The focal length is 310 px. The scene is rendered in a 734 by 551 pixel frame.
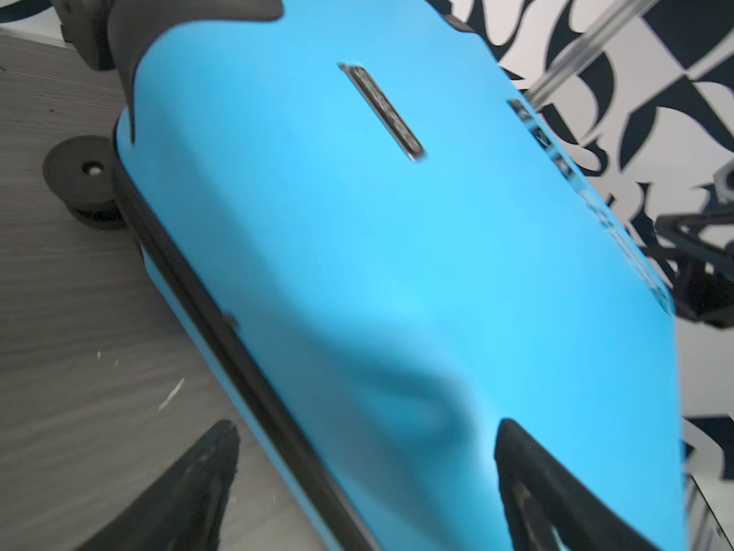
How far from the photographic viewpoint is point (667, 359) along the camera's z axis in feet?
0.70

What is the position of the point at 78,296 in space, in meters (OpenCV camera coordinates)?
(-0.218, 0.014, 0.229)

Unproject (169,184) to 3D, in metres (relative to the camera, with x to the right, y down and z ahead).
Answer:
(-0.086, -0.037, 0.131)

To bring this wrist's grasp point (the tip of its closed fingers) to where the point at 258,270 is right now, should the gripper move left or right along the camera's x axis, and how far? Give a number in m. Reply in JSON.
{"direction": "left", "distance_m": 0.039}

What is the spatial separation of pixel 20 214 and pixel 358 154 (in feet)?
0.92

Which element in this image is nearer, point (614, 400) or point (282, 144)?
point (282, 144)

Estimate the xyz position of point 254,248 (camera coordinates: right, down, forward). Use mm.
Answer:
(-42, -10, 114)

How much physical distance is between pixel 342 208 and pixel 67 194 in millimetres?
234

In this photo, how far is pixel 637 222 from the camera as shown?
1.902 feet

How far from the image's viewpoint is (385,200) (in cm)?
12.5

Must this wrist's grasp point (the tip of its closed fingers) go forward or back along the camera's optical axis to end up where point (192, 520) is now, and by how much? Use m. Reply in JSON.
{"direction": "back", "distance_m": 0.020}

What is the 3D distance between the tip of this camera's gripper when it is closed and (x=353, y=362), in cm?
2.4

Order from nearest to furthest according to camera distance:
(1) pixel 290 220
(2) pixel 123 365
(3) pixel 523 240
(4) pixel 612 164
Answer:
(1) pixel 290 220
(3) pixel 523 240
(2) pixel 123 365
(4) pixel 612 164

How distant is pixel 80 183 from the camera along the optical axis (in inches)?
8.75

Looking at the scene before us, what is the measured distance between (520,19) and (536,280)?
56.8 cm

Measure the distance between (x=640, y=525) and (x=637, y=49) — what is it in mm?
731

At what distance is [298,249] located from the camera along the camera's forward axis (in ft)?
0.36

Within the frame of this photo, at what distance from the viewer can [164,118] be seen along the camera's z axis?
119mm

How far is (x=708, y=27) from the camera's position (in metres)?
0.48

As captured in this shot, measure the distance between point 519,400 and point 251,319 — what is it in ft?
0.36

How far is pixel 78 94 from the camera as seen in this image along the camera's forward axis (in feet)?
0.95

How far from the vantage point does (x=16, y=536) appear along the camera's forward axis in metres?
0.18

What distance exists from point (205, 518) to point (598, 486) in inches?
5.66

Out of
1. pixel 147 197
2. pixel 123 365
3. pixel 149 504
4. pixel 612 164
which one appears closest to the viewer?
pixel 149 504

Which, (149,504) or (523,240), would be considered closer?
(149,504)

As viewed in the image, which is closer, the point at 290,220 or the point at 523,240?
the point at 290,220

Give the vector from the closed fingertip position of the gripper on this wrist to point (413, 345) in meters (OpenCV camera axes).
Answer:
(0.019, -0.025, 0.013)
